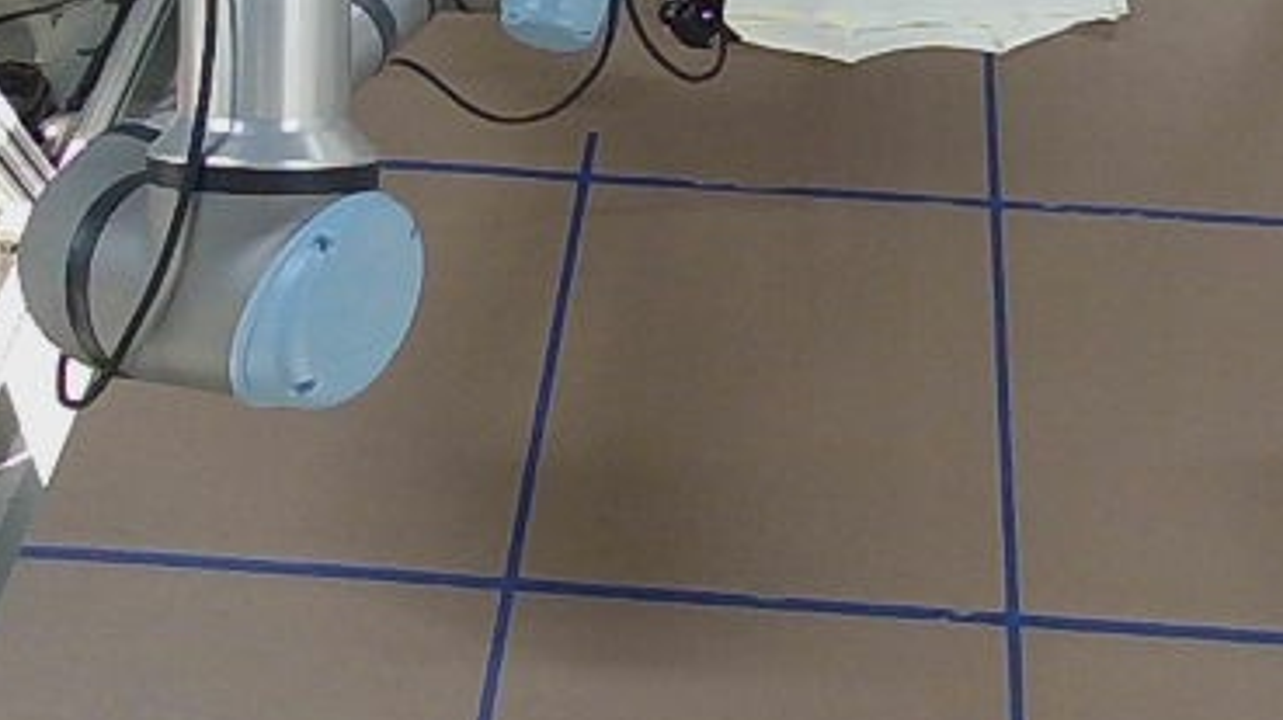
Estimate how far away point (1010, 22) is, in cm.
135.3
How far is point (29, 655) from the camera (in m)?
0.985
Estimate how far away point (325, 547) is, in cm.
103.4
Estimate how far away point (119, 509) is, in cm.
105.4
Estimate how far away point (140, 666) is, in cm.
98.1
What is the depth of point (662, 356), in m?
1.137
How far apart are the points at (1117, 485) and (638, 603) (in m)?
0.406
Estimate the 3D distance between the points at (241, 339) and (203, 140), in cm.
10.0
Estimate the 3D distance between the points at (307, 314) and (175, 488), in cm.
53.3
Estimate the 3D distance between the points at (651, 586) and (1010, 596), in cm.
28.3
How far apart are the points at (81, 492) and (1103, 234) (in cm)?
92.3
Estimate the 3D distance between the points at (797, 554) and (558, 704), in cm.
21.6
